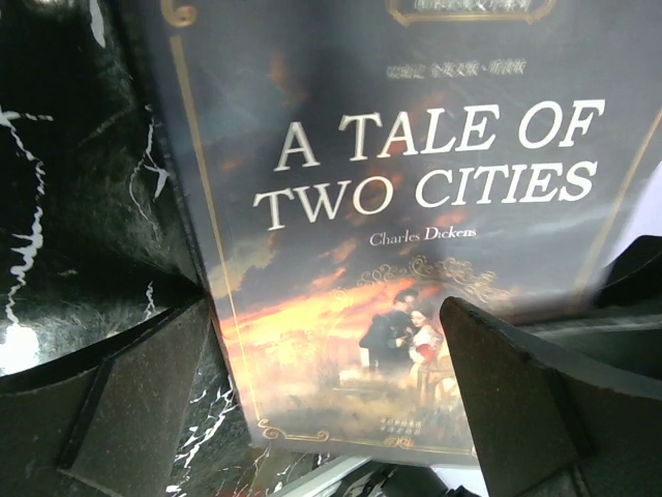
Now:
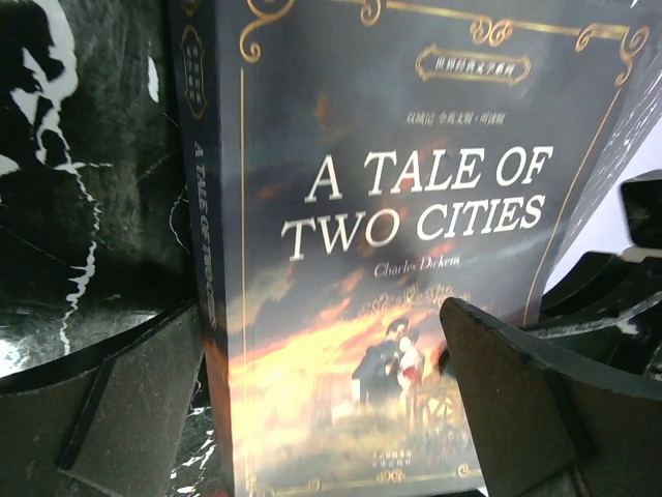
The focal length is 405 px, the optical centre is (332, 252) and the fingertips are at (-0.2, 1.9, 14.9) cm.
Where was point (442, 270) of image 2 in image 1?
[454, 242]
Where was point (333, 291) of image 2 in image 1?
[324, 261]
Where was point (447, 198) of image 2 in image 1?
[451, 162]
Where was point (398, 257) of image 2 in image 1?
[397, 226]
